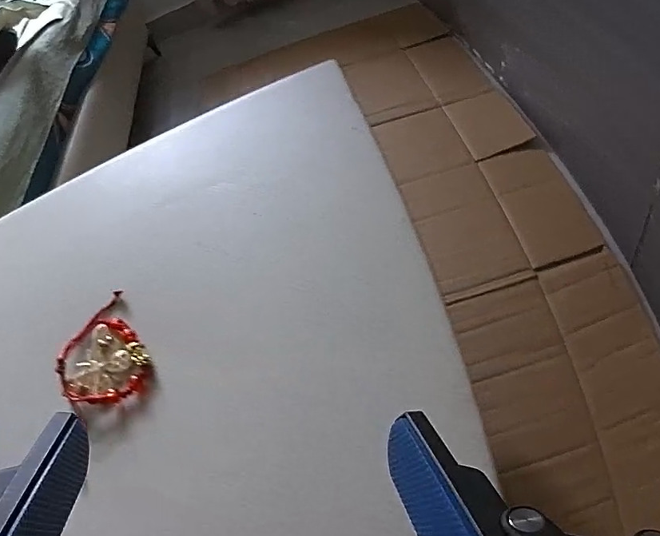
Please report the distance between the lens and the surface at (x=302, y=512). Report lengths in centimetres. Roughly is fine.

about 15 centimetres

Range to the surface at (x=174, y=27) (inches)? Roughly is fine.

about 62 inches

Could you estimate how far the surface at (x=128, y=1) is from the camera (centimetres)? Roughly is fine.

about 128 centimetres

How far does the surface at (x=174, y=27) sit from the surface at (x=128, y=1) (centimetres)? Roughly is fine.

about 31 centimetres

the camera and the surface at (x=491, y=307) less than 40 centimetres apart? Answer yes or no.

no

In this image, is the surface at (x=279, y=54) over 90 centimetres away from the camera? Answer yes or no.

yes

